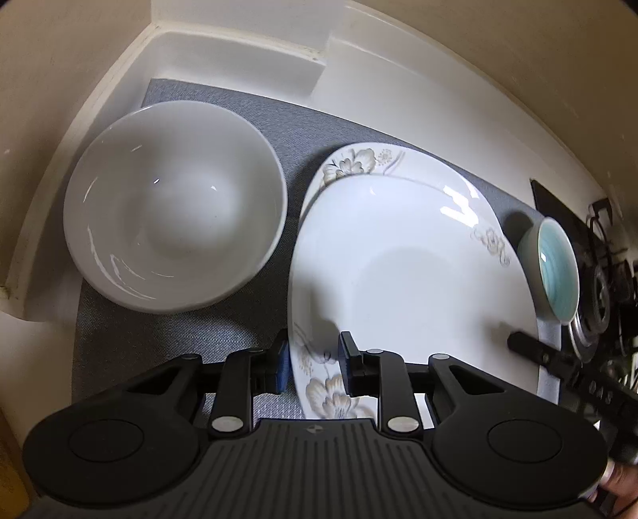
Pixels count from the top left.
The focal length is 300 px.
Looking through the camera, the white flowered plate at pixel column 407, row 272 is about 19.3 centimetres away.
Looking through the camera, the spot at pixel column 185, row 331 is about 15.5 centimetres away.
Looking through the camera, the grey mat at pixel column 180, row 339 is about 15.3 centimetres away.
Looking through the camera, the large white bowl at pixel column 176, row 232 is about 16.3 centimetres away.
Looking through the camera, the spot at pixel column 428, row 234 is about 20.4 centimetres away.
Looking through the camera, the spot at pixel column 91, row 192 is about 11.1 centimetres away.
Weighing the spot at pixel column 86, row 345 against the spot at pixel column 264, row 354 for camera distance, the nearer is the spot at pixel column 264, row 354.
